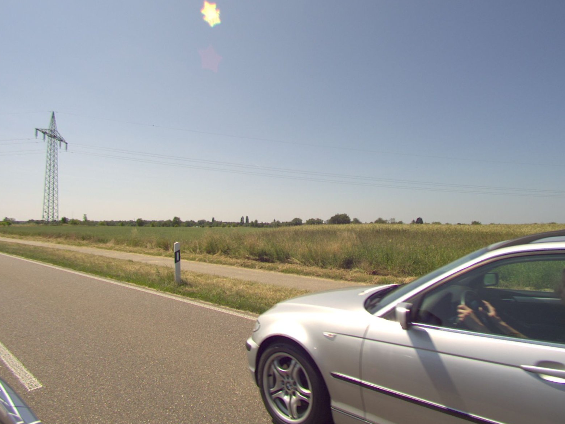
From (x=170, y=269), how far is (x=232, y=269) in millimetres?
2403

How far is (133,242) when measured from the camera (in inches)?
948

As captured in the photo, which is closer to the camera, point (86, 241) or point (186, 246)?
point (186, 246)

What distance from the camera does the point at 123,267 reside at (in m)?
12.0

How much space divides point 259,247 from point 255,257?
1.67 ft

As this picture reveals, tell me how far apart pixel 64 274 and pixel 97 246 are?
55.1ft

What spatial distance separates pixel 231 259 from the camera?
1662 cm

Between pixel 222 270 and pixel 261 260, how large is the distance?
2369 millimetres

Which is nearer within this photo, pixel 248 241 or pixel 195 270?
pixel 195 270

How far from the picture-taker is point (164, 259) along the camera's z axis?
17820 mm

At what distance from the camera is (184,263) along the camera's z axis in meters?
16.2

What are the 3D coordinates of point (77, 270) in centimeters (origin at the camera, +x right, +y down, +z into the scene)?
(-640, 175, 1124)

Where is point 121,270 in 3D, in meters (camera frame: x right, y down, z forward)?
(-4.88, 1.70, 10.85)

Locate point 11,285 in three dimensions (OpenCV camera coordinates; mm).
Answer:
(-6370, 1674, 8513)

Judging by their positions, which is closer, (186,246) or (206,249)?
(206,249)

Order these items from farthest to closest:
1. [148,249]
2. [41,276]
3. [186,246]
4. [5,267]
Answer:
[148,249] → [186,246] → [5,267] → [41,276]

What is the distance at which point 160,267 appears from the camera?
1331cm

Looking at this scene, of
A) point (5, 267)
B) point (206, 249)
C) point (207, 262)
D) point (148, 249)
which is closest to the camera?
point (5, 267)

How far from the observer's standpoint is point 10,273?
10.6m

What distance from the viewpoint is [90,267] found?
11.8 metres

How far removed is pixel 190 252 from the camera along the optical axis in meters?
19.5

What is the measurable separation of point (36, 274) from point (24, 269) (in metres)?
1.62

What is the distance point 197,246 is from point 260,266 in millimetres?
6574
